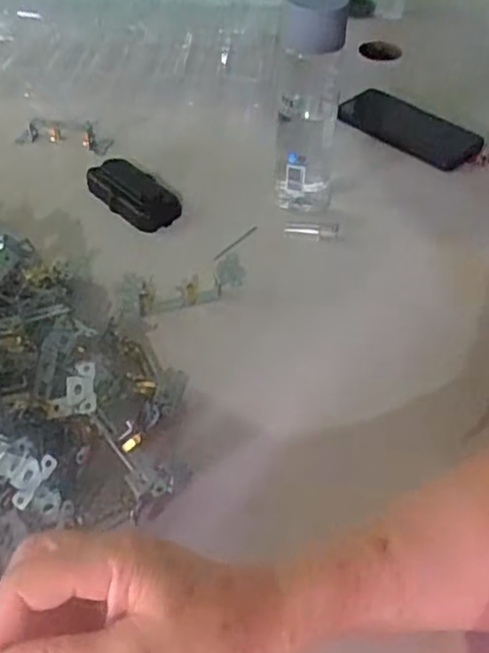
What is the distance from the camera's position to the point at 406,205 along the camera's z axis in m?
0.698

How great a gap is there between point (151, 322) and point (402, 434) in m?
0.226

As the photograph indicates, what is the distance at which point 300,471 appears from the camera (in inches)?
17.87

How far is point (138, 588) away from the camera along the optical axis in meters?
0.292

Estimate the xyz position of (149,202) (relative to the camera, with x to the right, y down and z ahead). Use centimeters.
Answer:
(-9.2, -12.1, 63.6)

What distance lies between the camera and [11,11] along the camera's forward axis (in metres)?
0.774

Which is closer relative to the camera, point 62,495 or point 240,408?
point 62,495

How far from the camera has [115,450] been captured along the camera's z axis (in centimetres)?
44.8

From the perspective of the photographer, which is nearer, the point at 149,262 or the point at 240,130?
the point at 149,262

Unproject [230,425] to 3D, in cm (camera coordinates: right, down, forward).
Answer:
(-1.0, 7.3, 48.4)

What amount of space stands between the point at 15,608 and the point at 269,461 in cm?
20.7

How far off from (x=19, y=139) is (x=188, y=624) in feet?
2.048

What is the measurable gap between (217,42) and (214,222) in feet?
1.030

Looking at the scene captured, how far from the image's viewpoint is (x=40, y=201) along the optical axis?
26.52 inches

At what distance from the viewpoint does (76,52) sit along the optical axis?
827 mm

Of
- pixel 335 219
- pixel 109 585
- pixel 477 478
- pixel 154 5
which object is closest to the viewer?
pixel 109 585

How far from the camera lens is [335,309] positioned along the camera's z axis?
56.5 centimetres

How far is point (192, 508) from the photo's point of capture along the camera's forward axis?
0.432 meters

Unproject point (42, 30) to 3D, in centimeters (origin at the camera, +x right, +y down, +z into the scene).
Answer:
(-24.6, -35.9, 79.7)

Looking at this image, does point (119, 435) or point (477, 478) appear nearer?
point (477, 478)

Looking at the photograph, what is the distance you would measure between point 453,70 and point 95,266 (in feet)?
2.381

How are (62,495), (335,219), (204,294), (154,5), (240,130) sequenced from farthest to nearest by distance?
(240,130)
(154,5)
(335,219)
(204,294)
(62,495)

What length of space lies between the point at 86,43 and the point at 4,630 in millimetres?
716
